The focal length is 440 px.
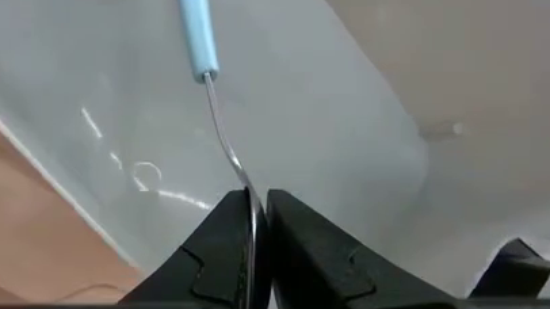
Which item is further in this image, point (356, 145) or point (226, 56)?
point (356, 145)

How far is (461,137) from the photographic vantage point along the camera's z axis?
19.6 centimetres

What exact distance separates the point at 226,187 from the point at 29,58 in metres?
0.085

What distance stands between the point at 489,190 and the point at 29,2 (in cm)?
18.6

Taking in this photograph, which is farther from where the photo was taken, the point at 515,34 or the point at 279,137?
the point at 279,137

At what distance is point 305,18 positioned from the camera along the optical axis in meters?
0.186

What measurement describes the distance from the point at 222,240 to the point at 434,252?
0.135 meters

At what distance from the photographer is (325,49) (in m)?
0.189

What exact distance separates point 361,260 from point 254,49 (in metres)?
0.122

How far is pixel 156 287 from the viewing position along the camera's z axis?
6.1 cm

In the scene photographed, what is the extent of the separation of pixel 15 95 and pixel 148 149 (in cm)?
4.9

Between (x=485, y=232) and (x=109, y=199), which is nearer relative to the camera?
(x=109, y=199)

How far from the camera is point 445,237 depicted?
0.624ft

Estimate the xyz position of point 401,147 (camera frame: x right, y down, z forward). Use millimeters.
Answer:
(56, -4, 206)

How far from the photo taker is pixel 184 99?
0.165 m

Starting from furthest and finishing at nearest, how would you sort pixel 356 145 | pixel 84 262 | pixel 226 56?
pixel 356 145, pixel 226 56, pixel 84 262

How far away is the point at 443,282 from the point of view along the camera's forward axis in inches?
6.96

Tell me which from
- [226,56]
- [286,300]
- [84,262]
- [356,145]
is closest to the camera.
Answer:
[286,300]

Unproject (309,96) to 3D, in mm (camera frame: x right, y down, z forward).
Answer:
(14, -24, 186)

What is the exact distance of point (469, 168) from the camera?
194 millimetres

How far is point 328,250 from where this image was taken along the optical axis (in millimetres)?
76

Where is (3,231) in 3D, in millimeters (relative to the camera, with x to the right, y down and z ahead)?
(-90, 26, 137)

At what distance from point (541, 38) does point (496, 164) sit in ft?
0.181
